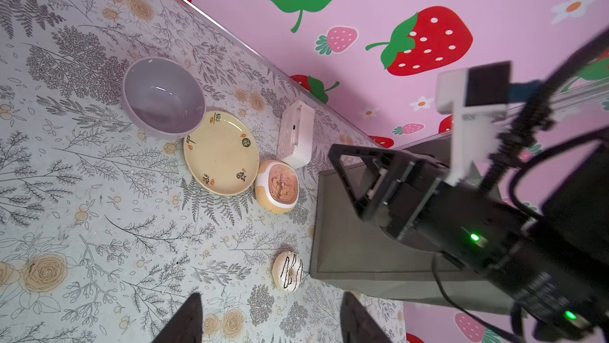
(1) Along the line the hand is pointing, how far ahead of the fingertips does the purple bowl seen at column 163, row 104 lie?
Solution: 12.7 inches
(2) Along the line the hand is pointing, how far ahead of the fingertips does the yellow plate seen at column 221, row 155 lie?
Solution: 13.2 inches
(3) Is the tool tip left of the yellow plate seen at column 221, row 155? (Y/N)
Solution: N
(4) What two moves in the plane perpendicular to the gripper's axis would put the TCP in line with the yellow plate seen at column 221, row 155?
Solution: 3.9 inches to the left, 3.4 inches down
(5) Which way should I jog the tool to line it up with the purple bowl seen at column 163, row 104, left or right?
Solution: Left
